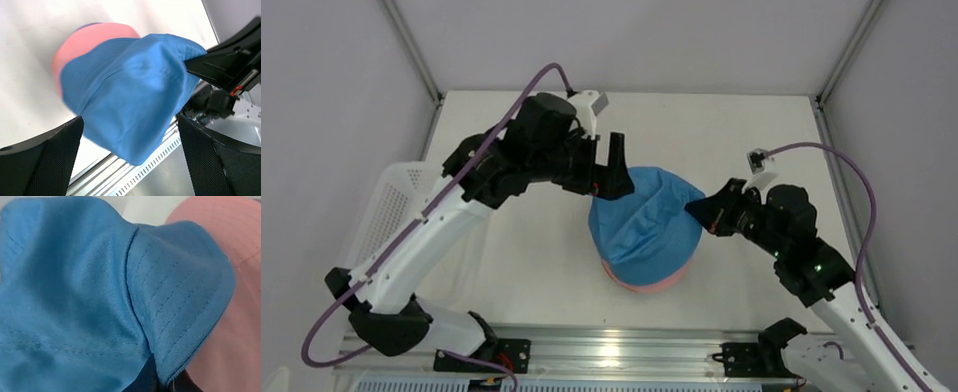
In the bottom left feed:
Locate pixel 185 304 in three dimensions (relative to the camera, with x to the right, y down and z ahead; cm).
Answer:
(2.2, 0.4, 12.8)

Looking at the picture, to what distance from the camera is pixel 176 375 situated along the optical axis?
4.37 inches

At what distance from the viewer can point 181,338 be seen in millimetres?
120

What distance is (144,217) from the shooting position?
617 mm

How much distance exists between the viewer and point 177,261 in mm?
139

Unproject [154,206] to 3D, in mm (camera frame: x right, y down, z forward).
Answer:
(44, -156, 606)

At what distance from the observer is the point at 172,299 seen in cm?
12.8

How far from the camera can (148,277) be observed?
13.1cm

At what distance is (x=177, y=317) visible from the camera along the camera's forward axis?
0.409ft

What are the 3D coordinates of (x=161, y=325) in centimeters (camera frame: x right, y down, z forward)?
(1.2, 1.2, 12.2)

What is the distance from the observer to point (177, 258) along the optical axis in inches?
5.50

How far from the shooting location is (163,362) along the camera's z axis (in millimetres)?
115
